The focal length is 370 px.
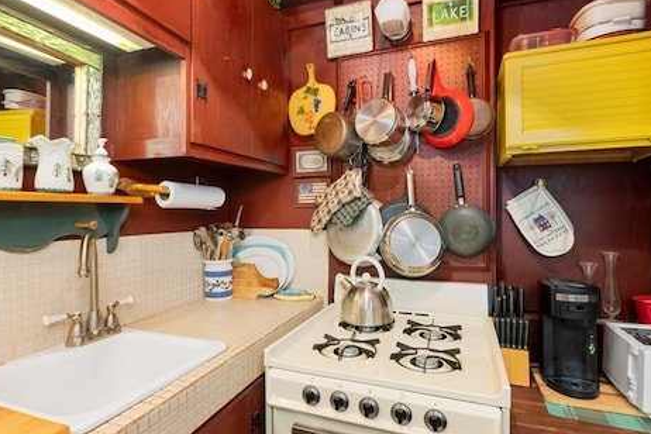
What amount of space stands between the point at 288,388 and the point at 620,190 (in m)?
1.43

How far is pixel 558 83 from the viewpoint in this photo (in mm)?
1196

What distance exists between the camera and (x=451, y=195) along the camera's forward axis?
5.24ft

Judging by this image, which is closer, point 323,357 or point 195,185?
point 323,357

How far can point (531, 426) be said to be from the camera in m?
1.01

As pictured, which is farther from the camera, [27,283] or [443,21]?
[443,21]

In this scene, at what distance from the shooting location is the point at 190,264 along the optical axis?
165cm

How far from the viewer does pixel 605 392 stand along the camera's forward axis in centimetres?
118

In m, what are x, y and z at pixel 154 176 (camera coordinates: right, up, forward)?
(-0.68, 0.16, 1.47)

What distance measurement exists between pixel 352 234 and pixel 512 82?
84 centimetres

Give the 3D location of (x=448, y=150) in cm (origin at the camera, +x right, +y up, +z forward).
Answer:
(53, 29, 160)

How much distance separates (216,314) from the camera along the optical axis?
146cm

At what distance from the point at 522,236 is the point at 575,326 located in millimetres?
449

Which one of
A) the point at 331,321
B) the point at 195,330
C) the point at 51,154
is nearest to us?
the point at 51,154

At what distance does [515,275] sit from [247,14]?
1.53 meters

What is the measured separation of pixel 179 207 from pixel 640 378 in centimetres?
164

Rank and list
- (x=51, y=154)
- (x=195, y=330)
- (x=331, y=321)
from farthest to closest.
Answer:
1. (x=331, y=321)
2. (x=195, y=330)
3. (x=51, y=154)

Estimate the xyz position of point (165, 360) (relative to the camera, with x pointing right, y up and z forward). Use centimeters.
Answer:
(-49, -44, 114)

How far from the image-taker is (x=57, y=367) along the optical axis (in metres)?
1.01

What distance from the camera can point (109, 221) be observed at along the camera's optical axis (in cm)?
125

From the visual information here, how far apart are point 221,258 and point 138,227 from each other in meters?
0.43

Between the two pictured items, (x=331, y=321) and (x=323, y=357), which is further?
(x=331, y=321)

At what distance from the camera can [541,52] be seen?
121 centimetres
